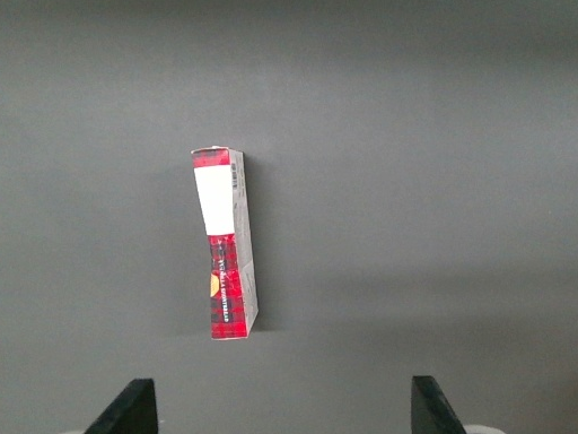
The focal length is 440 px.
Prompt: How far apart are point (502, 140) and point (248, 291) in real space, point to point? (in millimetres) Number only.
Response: 345

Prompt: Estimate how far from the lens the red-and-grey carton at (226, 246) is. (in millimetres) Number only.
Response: 466

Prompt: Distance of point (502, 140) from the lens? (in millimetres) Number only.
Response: 508

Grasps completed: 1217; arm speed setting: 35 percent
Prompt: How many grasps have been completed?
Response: 1217 grasps have been completed.

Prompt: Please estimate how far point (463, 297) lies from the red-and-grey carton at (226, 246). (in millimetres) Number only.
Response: 301

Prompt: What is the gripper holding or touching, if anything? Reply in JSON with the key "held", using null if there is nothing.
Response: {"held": null}

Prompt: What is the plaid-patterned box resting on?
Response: A plain grey surface

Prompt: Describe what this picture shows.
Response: A narrow box with a red plaid pattern and a white panel lies on a plain grey surface, with two dark gripper fingers visible at the bottom edge.

